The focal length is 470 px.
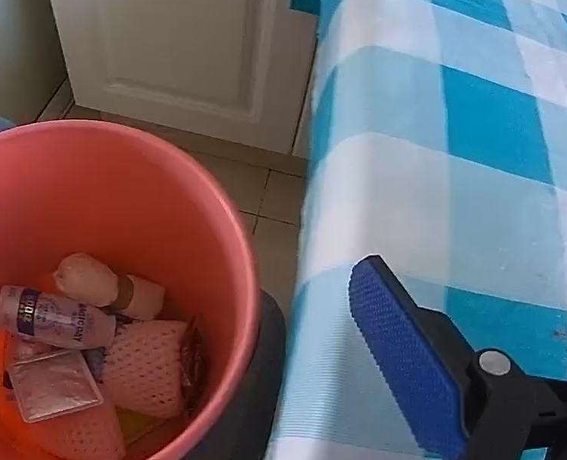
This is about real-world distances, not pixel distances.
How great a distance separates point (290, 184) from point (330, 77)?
0.637 metres

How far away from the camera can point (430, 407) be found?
8.3cm

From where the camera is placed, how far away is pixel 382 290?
4.21 inches

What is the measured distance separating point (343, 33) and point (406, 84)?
0.055 meters

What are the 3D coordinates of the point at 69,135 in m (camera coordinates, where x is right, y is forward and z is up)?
(-0.127, 0.253, 0.055)

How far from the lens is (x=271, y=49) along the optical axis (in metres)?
0.598

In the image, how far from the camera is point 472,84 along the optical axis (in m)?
0.202

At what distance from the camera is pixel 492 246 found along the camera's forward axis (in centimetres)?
15.9

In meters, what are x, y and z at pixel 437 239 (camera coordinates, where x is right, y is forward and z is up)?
(0.054, 0.157, -0.005)

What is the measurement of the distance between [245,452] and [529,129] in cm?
33.5

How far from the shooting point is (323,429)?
121 millimetres

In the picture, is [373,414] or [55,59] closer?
[373,414]

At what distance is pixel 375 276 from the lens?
0.111 m

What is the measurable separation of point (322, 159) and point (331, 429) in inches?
4.29

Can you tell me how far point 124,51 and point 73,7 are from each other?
0.105 meters

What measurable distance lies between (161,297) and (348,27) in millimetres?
271

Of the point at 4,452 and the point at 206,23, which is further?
the point at 206,23

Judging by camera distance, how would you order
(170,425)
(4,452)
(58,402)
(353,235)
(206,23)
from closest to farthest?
(353,235), (4,452), (58,402), (170,425), (206,23)

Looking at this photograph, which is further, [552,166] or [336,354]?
[552,166]

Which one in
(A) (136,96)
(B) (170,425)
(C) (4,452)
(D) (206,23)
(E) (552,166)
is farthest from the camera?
(A) (136,96)

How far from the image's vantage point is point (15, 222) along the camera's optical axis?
292mm

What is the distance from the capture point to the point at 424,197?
0.539ft

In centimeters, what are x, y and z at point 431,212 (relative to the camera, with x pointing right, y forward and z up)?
(5.3, 16.2, 0.4)
